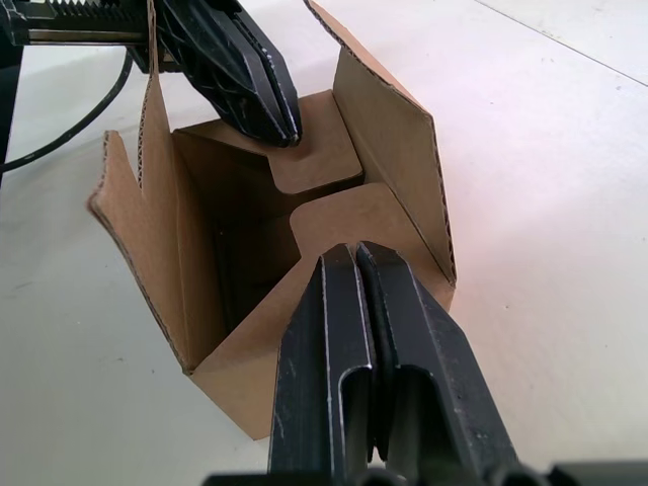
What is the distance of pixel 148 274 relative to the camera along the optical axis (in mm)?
81

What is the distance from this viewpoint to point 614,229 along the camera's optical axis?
0.16 m

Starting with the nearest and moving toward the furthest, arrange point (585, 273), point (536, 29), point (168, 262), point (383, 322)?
1. point (383, 322)
2. point (168, 262)
3. point (585, 273)
4. point (536, 29)

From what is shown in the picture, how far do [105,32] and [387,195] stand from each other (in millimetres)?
123

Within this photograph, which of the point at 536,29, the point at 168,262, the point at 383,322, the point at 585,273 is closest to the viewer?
the point at 383,322

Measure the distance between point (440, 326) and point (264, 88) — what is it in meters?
0.10

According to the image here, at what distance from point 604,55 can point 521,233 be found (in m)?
0.17

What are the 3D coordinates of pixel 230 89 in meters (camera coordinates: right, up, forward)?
(-0.030, 0.052, 0.135)

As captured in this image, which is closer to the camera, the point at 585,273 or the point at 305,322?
the point at 305,322

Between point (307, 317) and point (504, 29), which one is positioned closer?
point (307, 317)

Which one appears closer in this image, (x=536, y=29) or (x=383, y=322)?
(x=383, y=322)

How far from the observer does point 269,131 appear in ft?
0.44

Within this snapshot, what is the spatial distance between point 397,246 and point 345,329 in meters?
0.05

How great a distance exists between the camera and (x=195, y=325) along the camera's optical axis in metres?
0.11

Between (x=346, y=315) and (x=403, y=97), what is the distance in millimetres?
58

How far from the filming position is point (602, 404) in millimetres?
124

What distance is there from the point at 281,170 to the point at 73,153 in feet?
0.66

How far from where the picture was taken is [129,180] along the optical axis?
73 mm

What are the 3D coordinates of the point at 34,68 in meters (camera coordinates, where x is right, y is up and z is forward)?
(-0.256, 0.158, 0.355)

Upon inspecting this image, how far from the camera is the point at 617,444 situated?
0.12 meters

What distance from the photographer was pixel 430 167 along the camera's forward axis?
0.302 ft

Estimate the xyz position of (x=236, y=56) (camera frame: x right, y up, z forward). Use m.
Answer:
(-0.027, 0.062, 0.130)

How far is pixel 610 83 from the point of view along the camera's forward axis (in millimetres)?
224
